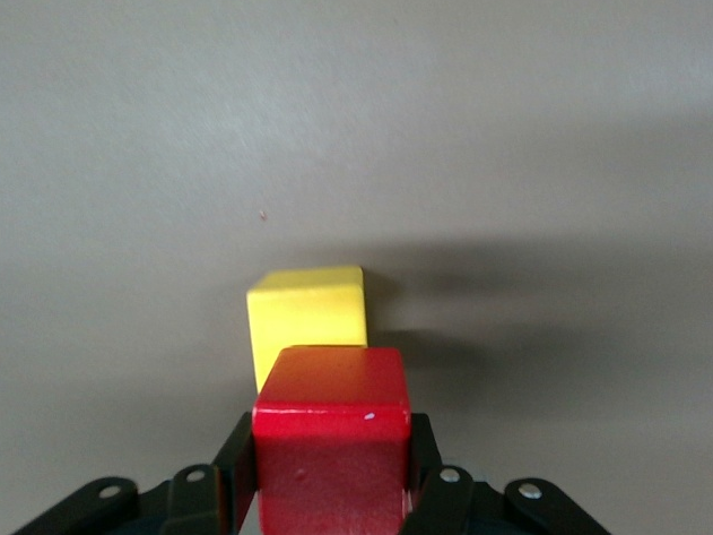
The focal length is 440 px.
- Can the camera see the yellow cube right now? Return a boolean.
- True
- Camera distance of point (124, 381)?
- Roughly 24.7 cm.
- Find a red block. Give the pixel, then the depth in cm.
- (331, 446), 13.8 cm
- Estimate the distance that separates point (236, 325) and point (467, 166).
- Roughly 14.9 cm.
